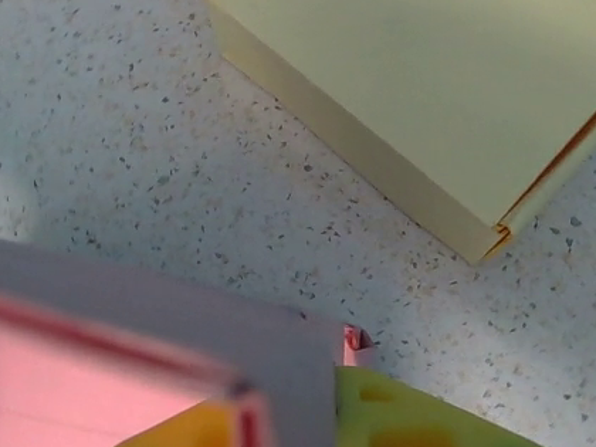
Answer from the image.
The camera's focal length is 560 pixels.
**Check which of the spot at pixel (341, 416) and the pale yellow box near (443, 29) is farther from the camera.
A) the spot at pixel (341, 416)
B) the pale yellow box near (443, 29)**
B)

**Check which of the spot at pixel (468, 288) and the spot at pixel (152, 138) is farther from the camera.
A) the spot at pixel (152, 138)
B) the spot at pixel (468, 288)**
A)

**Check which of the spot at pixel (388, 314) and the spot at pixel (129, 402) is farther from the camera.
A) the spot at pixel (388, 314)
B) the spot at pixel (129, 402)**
A)

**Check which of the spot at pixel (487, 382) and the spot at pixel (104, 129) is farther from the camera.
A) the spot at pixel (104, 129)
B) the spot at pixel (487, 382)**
A)

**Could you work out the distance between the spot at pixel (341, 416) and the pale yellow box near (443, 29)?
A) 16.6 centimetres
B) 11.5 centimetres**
A)

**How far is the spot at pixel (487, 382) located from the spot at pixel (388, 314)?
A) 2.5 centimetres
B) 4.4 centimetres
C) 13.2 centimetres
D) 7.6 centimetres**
B)

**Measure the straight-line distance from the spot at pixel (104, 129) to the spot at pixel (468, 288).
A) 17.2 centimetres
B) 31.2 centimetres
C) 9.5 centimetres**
A)

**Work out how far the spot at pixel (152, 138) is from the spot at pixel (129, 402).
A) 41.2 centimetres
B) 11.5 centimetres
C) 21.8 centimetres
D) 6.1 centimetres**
B)

